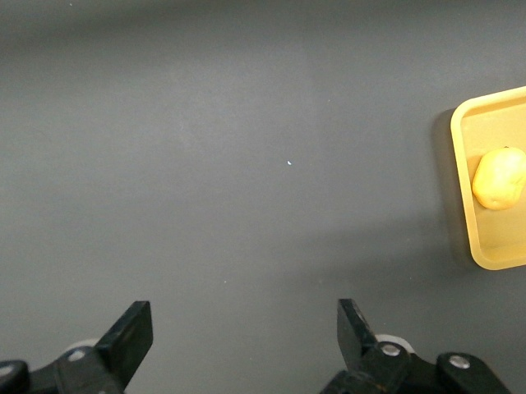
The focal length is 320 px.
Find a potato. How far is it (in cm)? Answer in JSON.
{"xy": [500, 178], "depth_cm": 44.5}
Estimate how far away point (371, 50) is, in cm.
48.4
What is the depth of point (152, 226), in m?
0.532
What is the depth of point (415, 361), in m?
0.105
